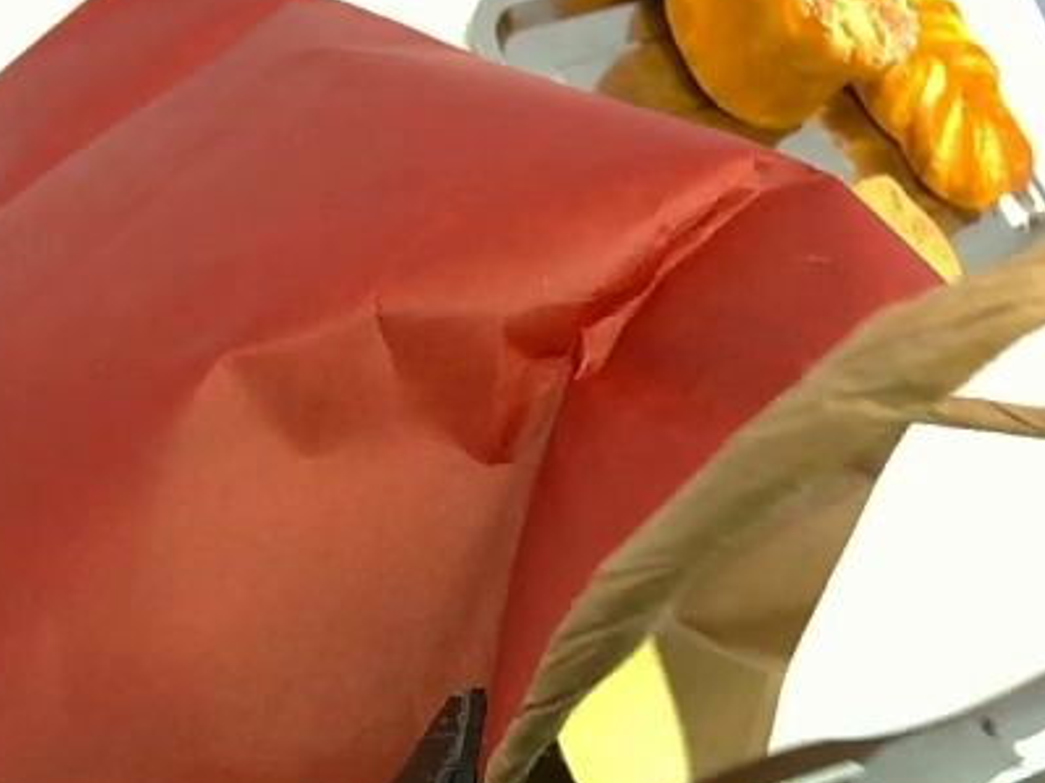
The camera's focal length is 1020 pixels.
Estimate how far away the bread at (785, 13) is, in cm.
51.0
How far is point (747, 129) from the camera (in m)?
0.542
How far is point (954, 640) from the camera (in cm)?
50.3
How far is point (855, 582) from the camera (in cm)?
48.4
